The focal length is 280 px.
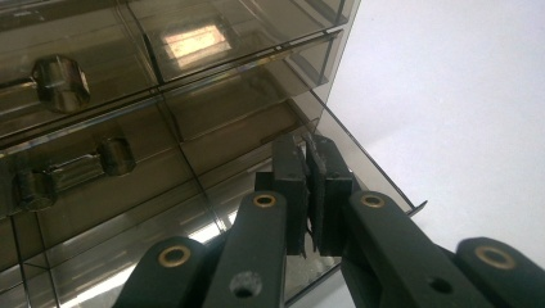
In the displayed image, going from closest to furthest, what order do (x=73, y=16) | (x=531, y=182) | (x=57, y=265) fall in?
(x=73, y=16) → (x=57, y=265) → (x=531, y=182)

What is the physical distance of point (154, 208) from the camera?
0.457 feet

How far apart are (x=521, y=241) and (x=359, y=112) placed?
0.110 meters

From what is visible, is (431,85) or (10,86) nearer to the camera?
(10,86)

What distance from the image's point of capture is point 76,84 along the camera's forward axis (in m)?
0.067

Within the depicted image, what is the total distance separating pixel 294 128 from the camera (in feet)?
0.564

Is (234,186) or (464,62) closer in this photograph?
(234,186)

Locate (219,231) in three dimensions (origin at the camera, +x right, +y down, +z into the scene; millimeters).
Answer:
(-26, 37, 135)

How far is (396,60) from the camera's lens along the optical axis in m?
0.218

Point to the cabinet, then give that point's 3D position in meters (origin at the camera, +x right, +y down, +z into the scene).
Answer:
(194, 84), at (-0.027, -0.024, 0.096)

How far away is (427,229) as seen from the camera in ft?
0.471

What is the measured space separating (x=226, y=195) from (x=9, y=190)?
0.274 feet

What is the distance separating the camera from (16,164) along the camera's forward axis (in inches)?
3.23

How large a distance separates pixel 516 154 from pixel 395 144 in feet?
0.257

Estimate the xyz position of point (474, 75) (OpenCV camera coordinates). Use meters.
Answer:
(0.158, -0.062, 0.215)

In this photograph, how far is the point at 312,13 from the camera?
0.340 ft

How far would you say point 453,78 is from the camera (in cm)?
21.1

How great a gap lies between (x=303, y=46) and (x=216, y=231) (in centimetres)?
9.3
